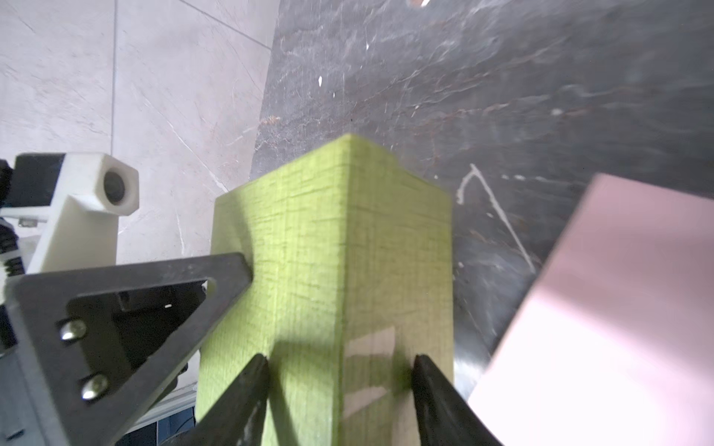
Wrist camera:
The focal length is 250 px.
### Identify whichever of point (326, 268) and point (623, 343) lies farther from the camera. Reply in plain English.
Point (623, 343) is deeper.

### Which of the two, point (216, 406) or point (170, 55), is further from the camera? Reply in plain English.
That would be point (170, 55).

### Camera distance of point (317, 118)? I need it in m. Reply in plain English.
It's roughly 0.283 m from the lens.

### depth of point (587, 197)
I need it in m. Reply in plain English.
Maybe 0.122 m.

